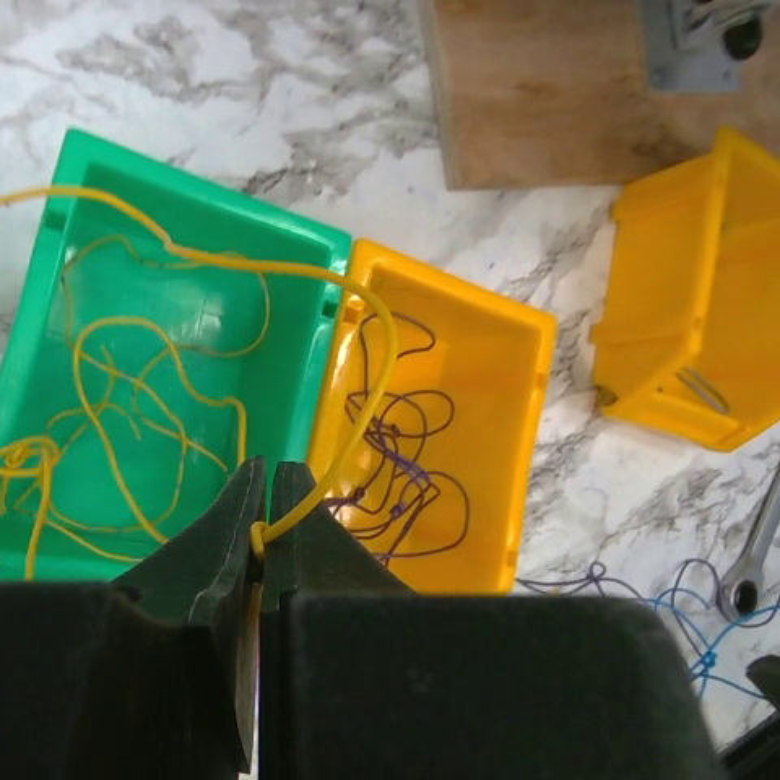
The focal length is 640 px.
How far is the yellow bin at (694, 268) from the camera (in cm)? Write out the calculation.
True size ≈ 19.7 cm
Opposite edges: (697, 441), (719, 131)
Size in the image = √((719 - 697)² + (441 - 131)²) = 311 px
Depth = focal length × true size / size in the image = 640 × 19.7 / 311 = 40.5 cm
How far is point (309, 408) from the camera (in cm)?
26.4
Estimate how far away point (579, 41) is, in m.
0.416
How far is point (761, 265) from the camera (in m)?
0.446
